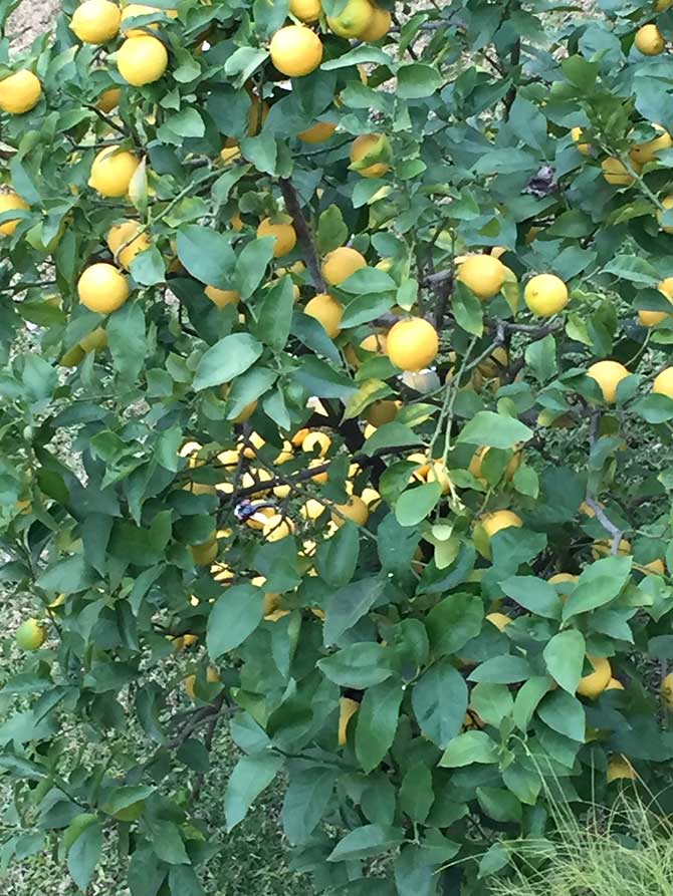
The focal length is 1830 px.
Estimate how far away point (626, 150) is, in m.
2.424
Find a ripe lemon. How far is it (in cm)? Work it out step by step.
Position in the image: (413, 344)
Edge pixels: (398, 366), (428, 321)
Size in the image = sqrt((428 - 398)^2 + (366 - 321)^2) = 54 px
Physical size ≈ 6.7 cm
Depth = focal length * physical size / size in the image = 1830 * 6.7 / 54 = 227.1 cm
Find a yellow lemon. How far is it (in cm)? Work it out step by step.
Position in the image: (295, 50)
Edge pixels: (274, 34), (316, 67)
Size in the image = sqrt((316 - 274)^2 + (67 - 34)^2) = 53 px
Physical size ≈ 6.1 cm
Depth = focal length * physical size / size in the image = 1830 * 6.1 / 53 = 210.6 cm
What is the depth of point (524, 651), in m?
2.206
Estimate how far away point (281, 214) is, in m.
2.355
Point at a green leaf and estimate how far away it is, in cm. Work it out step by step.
Position in the image: (378, 722)
Edge pixels: (365, 772), (390, 678)
Size in the image = sqrt((390 - 365)^2 + (772 - 678)^2) = 97 px
Physical size ≈ 11.8 cm
Depth = focal length * physical size / size in the image = 1830 * 11.8 / 97 = 222.6 cm
